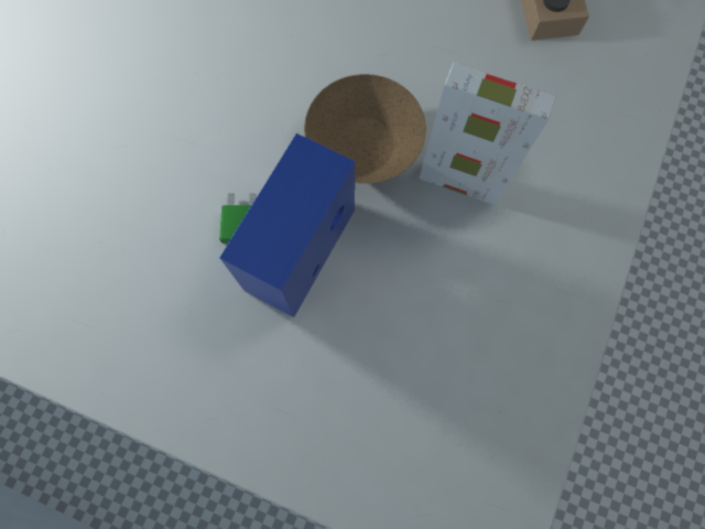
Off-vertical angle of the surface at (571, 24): 0 degrees
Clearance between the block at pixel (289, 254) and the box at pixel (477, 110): 3.0 inches
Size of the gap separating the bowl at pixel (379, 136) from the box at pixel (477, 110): 0.2 inches
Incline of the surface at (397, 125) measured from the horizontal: 46 degrees
